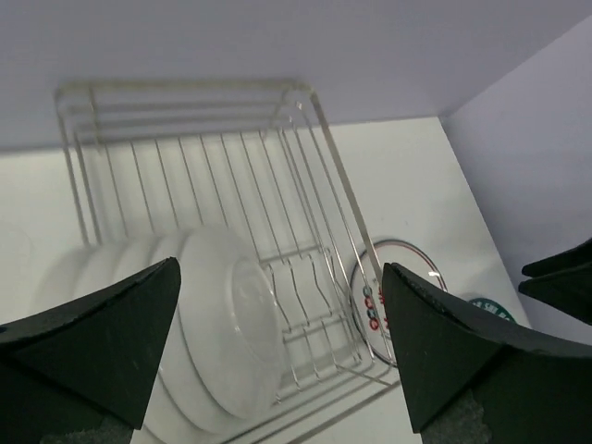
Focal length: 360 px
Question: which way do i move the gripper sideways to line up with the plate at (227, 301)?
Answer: left

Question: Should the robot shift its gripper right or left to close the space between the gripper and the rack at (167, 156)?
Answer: left

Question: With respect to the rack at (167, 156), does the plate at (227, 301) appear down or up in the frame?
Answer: down

